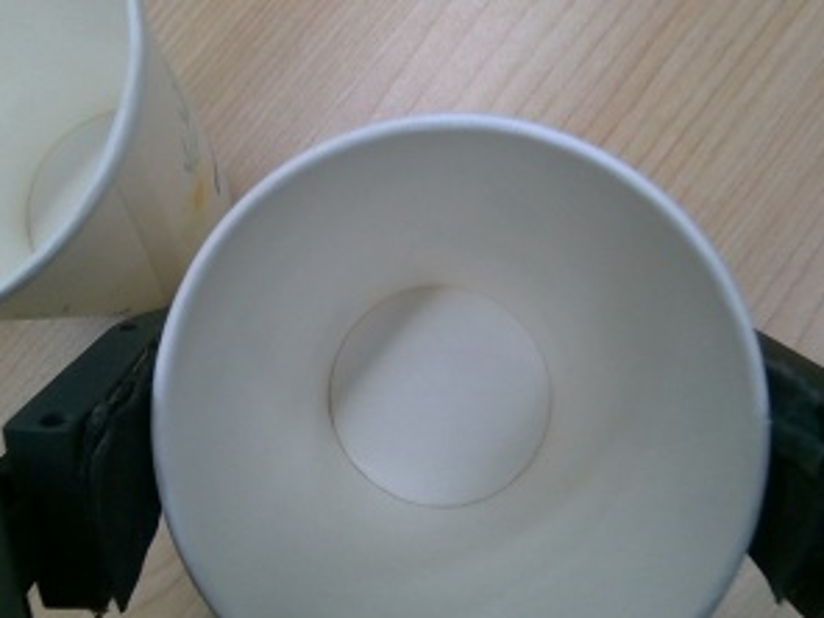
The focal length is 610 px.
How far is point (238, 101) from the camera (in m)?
0.16
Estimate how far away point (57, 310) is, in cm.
9.3
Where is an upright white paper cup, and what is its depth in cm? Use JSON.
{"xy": [455, 418], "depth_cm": 14.0}
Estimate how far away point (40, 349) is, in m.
0.16
